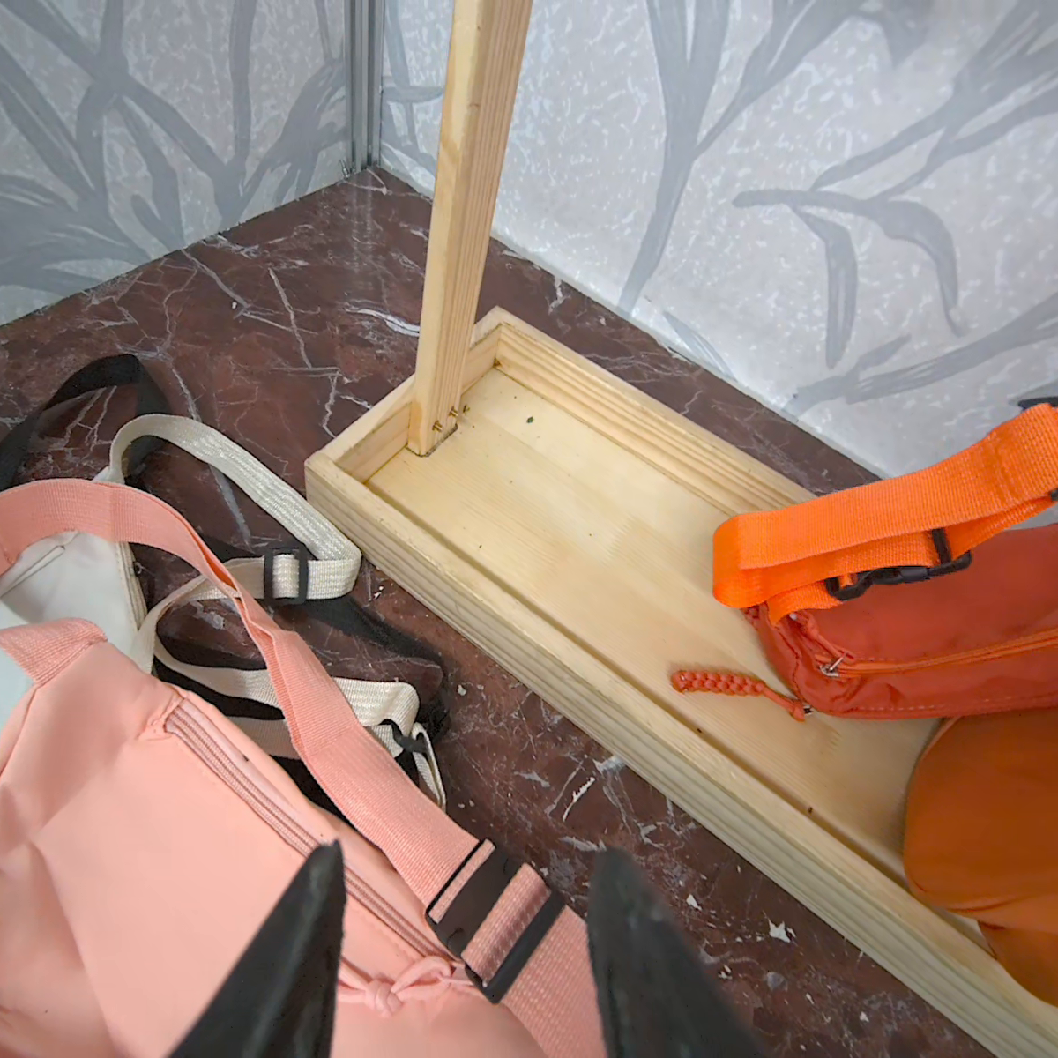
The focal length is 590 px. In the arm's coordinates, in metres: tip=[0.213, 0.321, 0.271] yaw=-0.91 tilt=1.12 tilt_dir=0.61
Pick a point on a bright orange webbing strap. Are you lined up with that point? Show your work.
Bright orange webbing strap: pixel (967, 487)
Going straight down, the gripper lands at: (419, 967)
Offset right in the image ≈ 0.244 m
Offset up in the image ≈ 0.169 m
Image right, in the arm's axes = (cos(yaw), sin(yaw)) = (cos(-0.91), sin(-0.91)) = (0.614, -0.790)
Image up, in the arm's axes = (-sin(yaw), cos(yaw)) = (0.790, 0.614)
Move = offset right × image right + offset up × image up = 0.244 × (0.614, -0.790) + 0.169 × (0.790, 0.614) = (0.283, -0.089) m
New position = tip + move = (0.213, 0.321) + (0.283, -0.089) = (0.496, 0.232) m
Distance to move = √(0.283² + (-0.089)²) = 0.297 m
Lined up (within 0.02 m)? 0.297 ≥ 0.02, so no
